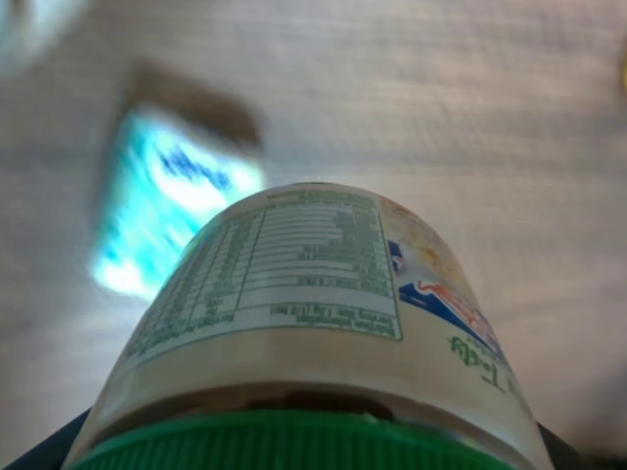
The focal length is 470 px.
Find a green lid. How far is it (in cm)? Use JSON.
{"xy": [248, 460], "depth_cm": 5.4}
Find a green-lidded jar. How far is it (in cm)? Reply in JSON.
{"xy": [311, 390], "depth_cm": 6.2}
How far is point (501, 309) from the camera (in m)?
0.29
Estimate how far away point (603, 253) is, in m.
0.28
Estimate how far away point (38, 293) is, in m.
0.22
